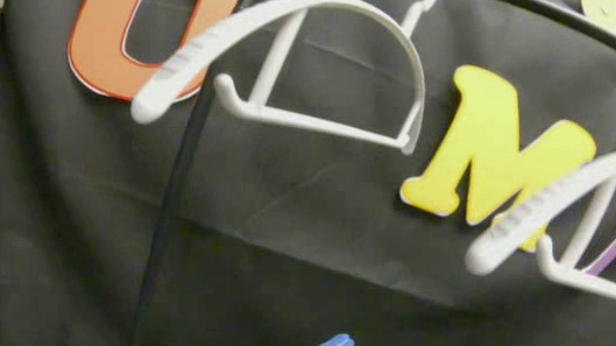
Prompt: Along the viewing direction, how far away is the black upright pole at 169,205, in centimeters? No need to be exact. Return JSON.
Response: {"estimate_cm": 38}

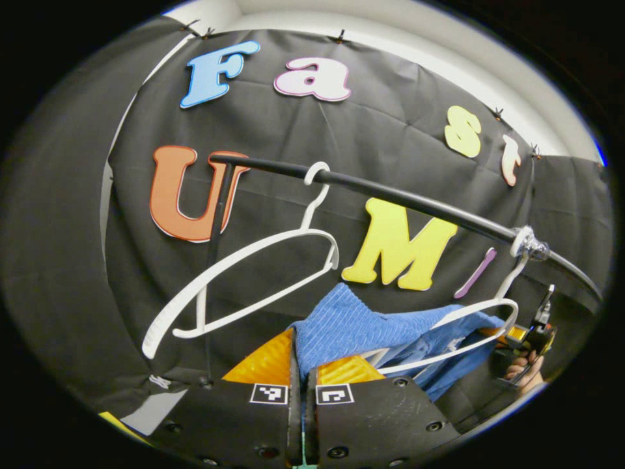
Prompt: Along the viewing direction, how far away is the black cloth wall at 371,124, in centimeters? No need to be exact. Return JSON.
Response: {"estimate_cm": 50}

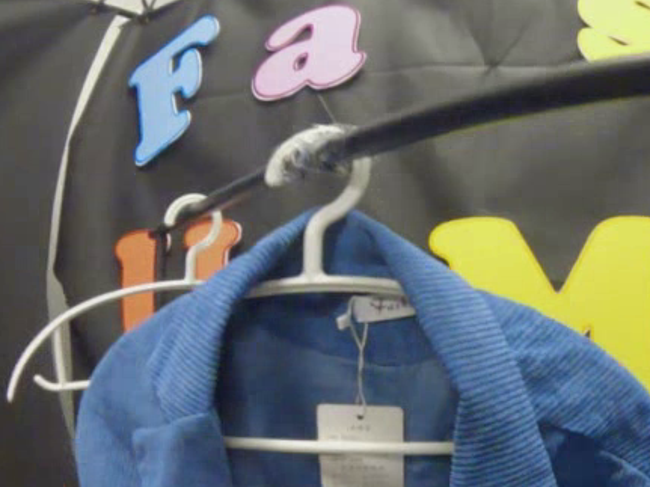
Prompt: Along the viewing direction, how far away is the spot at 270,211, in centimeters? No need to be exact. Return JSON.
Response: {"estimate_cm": 76}

